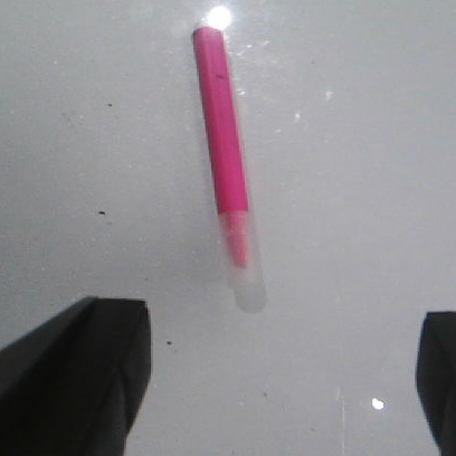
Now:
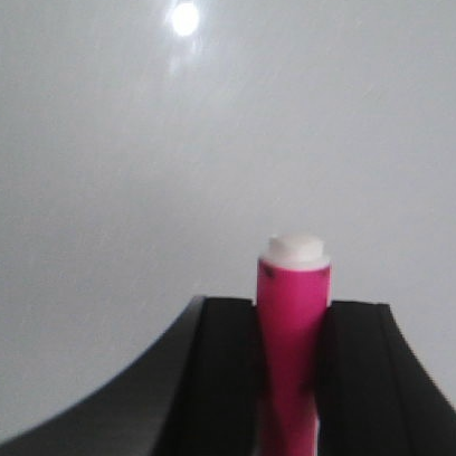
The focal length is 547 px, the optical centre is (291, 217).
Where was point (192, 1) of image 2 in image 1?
out of view
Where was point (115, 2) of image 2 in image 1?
out of view
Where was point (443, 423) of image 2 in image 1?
on the gripper
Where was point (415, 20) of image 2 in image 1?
out of view
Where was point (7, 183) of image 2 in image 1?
out of view
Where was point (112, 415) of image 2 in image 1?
on the gripper
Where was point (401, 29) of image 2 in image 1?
out of view
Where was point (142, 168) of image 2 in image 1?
out of view
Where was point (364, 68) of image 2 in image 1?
out of view
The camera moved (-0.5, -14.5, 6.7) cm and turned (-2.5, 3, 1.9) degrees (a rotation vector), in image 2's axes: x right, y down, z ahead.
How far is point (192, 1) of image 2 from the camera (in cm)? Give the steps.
Same point in image 1: out of view, so can't triangulate
Estimated depth: about 22.6 cm
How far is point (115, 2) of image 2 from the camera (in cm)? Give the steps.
Same point in image 1: out of view, so can't triangulate
Estimated depth: about 22.5 cm
